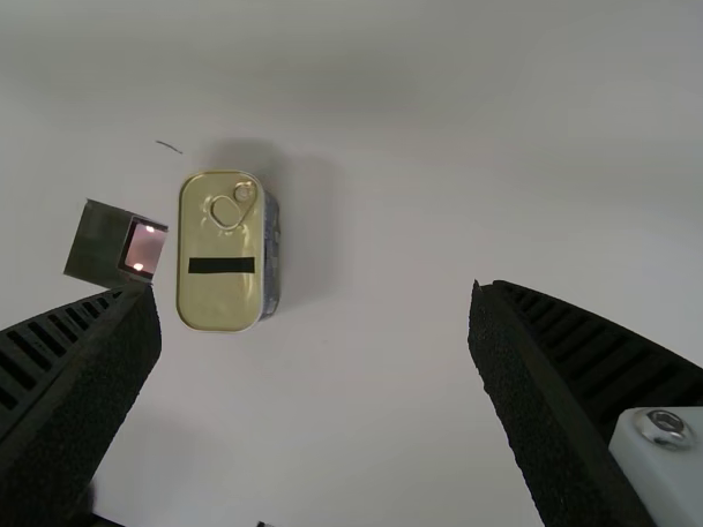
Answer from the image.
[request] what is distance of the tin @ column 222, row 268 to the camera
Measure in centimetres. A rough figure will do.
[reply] Roughly 28 centimetres.
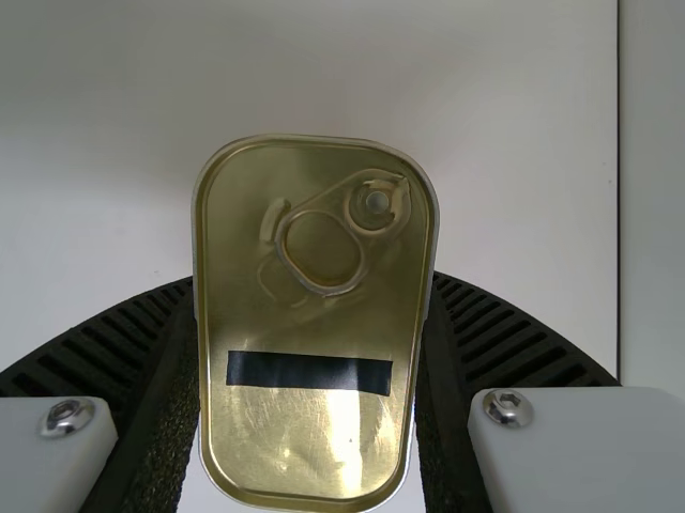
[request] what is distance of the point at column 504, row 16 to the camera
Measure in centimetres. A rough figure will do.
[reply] Roughly 18 centimetres.
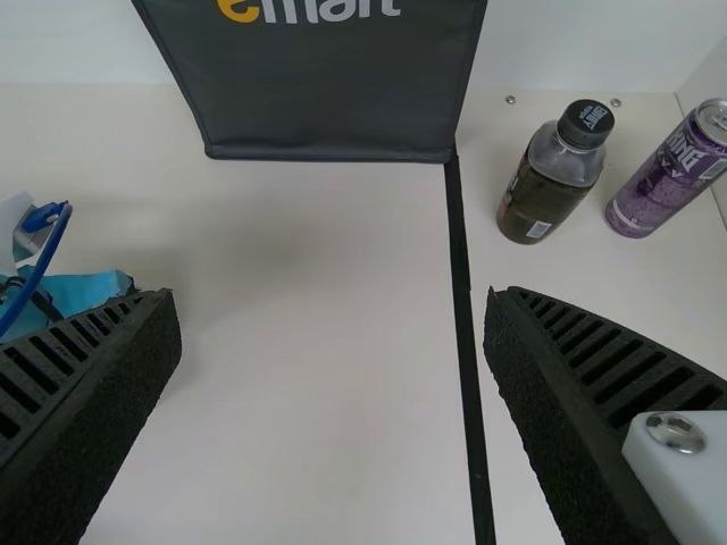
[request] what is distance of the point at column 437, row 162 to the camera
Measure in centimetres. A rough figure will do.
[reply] Roughly 54 centimetres.
